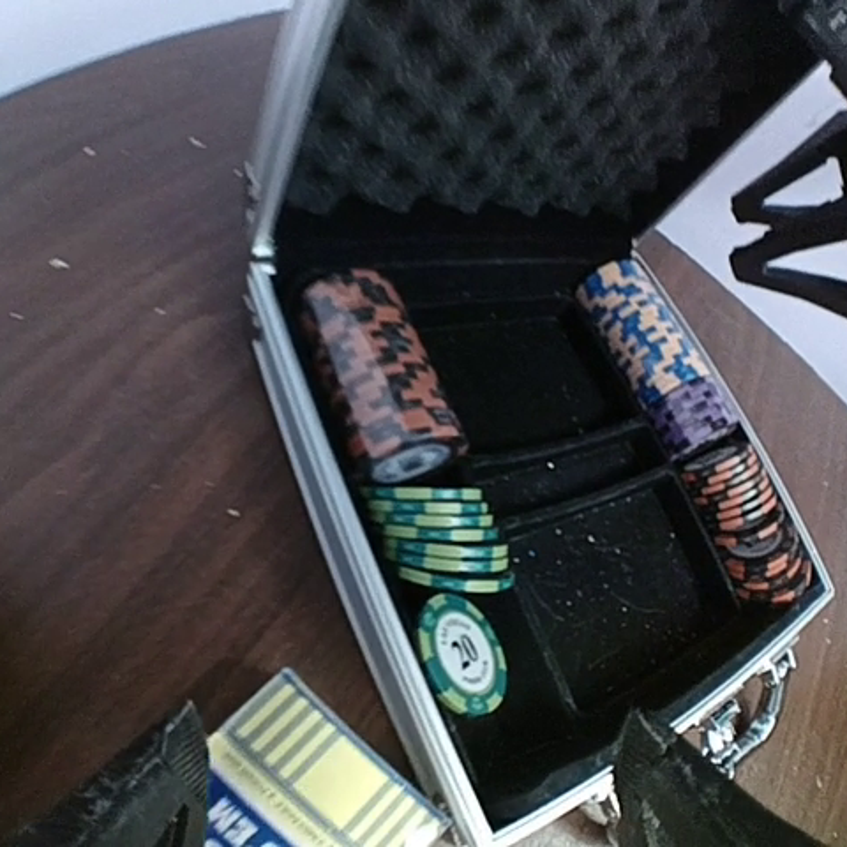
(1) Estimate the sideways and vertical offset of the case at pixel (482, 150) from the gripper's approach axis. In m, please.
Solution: Move 0.027 m right and 0.102 m up.
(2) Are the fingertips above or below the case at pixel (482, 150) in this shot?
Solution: The fingertips appear below the case at pixel (482, 150) in the shot.
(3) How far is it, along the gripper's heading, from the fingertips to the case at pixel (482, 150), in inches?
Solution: 6.9 in.
